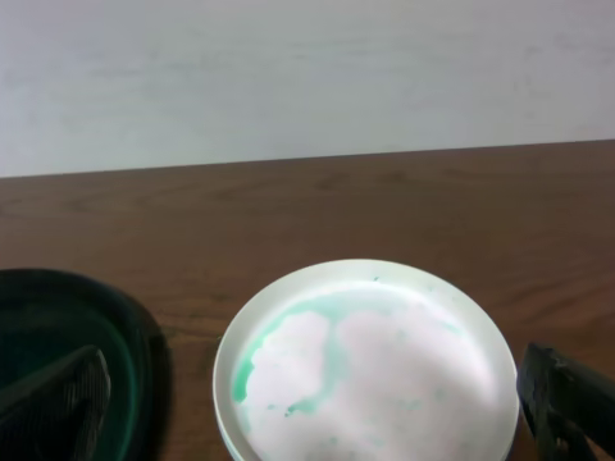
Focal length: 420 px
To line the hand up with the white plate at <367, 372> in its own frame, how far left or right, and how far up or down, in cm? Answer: Right 4.1 cm, down 13.3 cm
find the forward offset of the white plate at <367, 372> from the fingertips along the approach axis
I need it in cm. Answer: 14.3 cm
